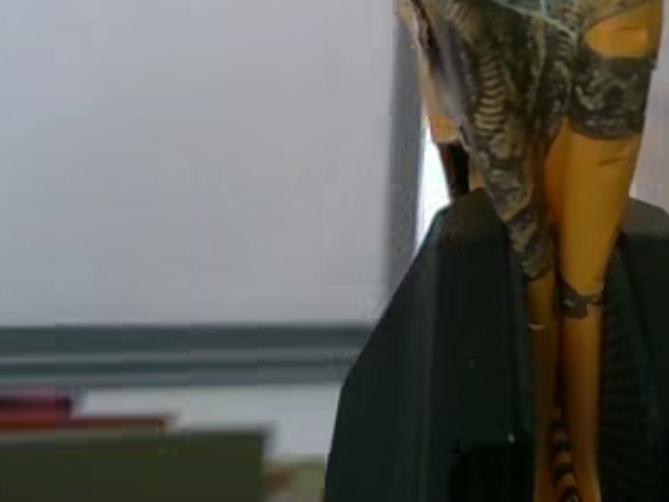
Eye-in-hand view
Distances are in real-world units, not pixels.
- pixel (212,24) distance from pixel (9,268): 24 cm
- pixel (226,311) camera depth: 68 cm
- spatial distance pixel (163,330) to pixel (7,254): 13 cm
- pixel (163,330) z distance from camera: 67 cm
